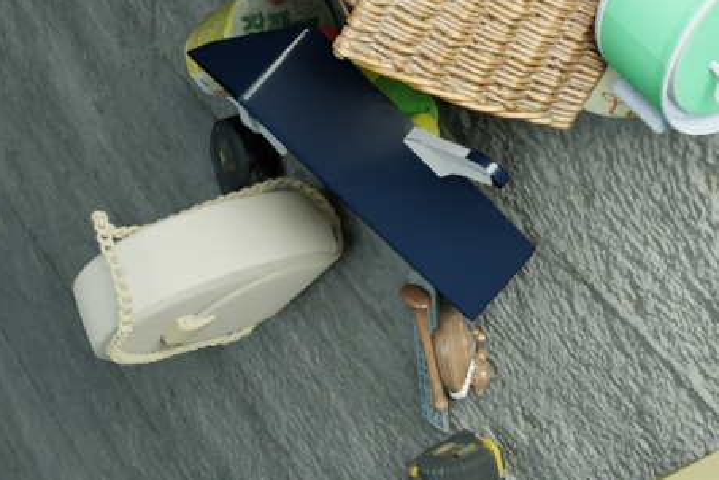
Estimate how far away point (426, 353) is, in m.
1.14
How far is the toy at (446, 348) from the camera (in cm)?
107.8
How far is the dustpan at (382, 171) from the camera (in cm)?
99.1
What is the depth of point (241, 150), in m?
1.28
